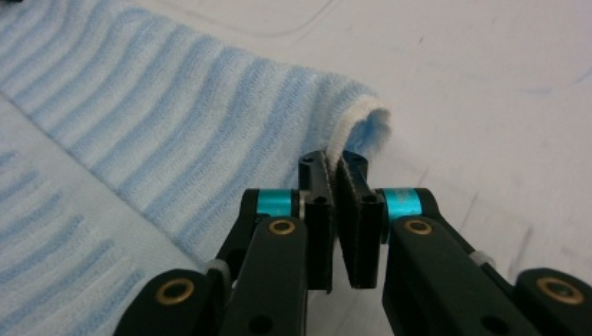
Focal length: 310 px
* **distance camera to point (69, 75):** 0.173 meters
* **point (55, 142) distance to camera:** 0.152 meters
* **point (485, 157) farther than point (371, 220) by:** 0.050 meters
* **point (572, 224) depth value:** 0.108 meters
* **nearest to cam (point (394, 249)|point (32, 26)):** Point (394, 249)
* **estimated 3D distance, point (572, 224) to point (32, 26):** 0.297 meters
